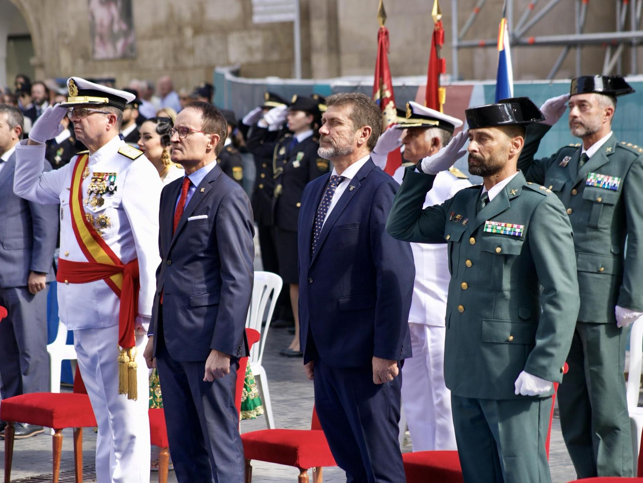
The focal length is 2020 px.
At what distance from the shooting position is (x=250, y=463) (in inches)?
376

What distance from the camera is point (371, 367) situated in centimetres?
766

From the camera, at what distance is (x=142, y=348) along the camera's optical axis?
9235mm

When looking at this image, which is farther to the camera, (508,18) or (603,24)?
(603,24)

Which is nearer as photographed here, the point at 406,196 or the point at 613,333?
the point at 406,196

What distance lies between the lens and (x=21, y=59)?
55227 millimetres

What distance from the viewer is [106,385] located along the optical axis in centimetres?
920

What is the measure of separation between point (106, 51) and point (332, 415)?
3873 centimetres

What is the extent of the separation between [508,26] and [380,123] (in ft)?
44.7

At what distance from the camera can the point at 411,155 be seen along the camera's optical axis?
1045 centimetres

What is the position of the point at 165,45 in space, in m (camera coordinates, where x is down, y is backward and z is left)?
(-4.25, -44.00, 3.40)

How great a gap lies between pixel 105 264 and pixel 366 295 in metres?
1.85

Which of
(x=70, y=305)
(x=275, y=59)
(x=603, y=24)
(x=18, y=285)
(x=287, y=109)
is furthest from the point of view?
(x=275, y=59)

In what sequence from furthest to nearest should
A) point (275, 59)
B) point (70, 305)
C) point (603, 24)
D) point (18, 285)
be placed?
point (275, 59)
point (603, 24)
point (18, 285)
point (70, 305)

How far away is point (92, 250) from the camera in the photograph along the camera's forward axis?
915 cm

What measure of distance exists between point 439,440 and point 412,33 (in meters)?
23.1

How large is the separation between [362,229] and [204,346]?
834 mm

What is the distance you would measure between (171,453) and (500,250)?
2.08 m

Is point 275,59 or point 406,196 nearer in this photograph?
point 406,196

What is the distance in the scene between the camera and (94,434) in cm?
1238

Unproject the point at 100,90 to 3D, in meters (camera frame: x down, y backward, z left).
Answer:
(-0.69, -9.23, 1.01)

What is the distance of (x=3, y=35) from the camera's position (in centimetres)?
5438

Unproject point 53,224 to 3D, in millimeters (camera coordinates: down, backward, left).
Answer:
(-104, -12666, 1683)
